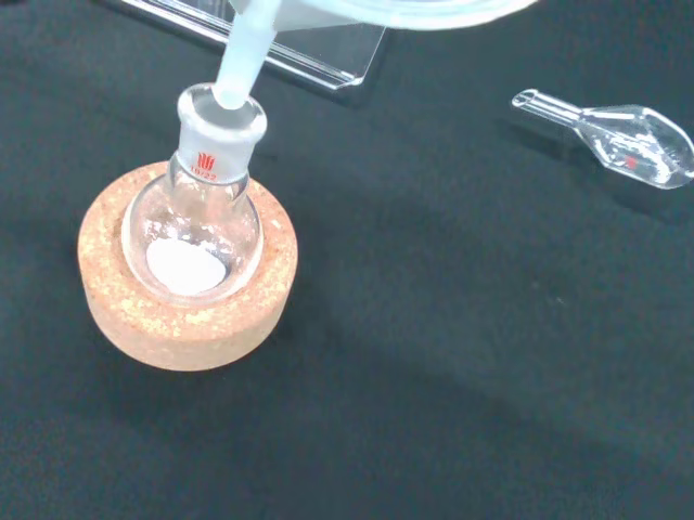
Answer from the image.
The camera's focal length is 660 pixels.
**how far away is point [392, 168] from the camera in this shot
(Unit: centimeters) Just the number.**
32.9

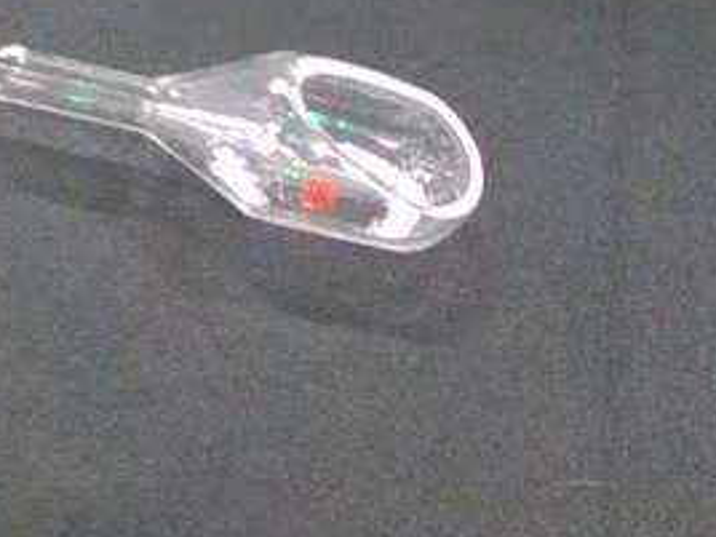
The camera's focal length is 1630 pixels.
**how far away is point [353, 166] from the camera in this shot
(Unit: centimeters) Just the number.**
35.8

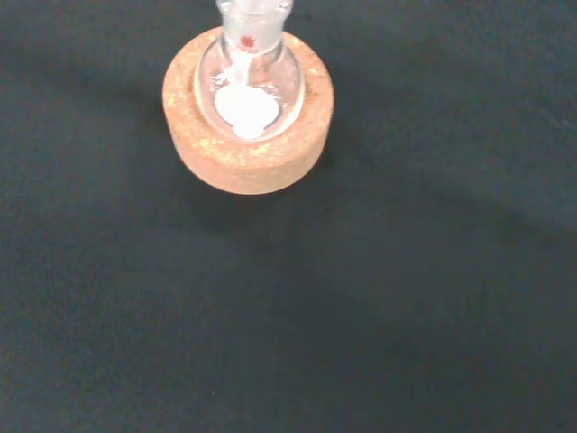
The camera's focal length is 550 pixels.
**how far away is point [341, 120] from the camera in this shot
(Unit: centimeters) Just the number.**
28.7

